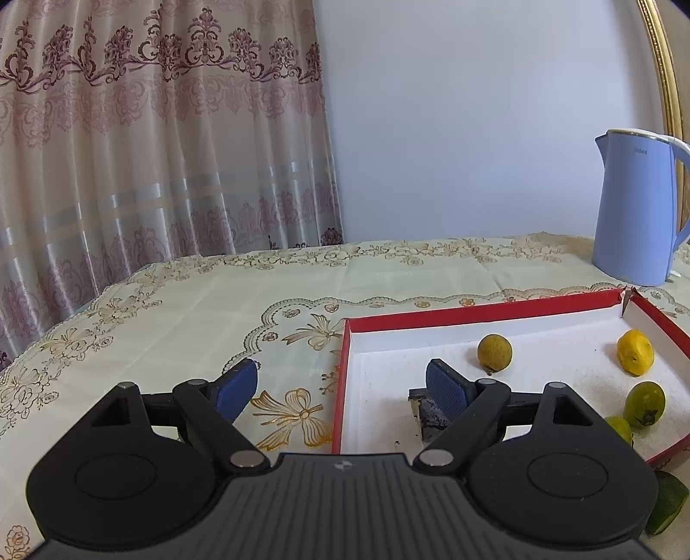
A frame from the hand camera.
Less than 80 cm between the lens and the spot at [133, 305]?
Yep.
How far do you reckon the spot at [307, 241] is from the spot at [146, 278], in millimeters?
My estimate is 772 mm.
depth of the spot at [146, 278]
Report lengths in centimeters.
It's 54.2 cm away.
